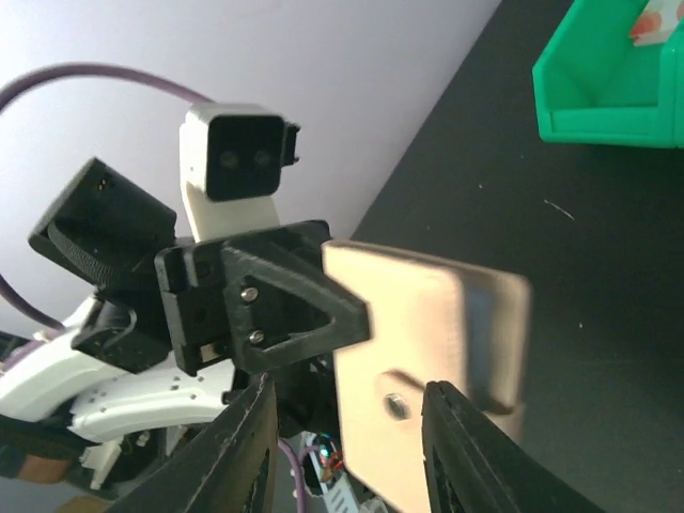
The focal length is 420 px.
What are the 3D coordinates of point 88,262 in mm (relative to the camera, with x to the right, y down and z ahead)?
(-144, 3, 240)

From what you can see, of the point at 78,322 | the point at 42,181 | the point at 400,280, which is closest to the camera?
the point at 400,280

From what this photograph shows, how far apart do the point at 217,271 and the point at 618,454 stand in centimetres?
27.2

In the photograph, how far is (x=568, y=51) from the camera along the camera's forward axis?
14.50 inches

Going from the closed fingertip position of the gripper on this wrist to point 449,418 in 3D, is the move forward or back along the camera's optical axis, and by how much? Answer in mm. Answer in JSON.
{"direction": "back", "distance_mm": 20}

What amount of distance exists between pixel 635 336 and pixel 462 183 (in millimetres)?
273

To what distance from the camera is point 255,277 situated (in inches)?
7.57

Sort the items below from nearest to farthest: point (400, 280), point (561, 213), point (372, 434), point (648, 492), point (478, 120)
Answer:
point (400, 280), point (372, 434), point (648, 492), point (561, 213), point (478, 120)

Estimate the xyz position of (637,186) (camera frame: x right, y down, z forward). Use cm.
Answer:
(23.9, -5.7, 32.9)

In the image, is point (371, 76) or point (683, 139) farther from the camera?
point (371, 76)

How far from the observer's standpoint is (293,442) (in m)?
0.552

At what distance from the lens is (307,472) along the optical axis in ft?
1.643

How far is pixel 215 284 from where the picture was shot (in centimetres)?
20.3

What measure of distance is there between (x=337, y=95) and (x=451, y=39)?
21.8cm

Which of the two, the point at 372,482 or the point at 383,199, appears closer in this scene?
the point at 372,482

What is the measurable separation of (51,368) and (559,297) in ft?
1.417

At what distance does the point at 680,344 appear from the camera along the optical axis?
0.262m

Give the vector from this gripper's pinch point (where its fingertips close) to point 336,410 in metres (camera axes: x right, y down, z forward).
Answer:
(-0.004, 0.127, 0.342)

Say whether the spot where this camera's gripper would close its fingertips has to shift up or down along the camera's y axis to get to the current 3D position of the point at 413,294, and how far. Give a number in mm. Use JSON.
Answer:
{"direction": "up", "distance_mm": 21}

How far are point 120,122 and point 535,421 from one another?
2.007 ft

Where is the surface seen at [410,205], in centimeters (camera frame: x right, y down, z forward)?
(10.1, -7.2, 58.0)

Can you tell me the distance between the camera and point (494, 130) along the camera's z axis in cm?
50.5

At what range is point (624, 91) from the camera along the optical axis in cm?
37.3

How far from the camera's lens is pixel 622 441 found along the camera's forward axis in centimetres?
26.5

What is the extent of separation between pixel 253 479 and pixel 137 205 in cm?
20.7

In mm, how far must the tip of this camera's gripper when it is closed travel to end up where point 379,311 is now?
61

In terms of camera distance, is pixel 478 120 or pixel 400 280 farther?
pixel 478 120
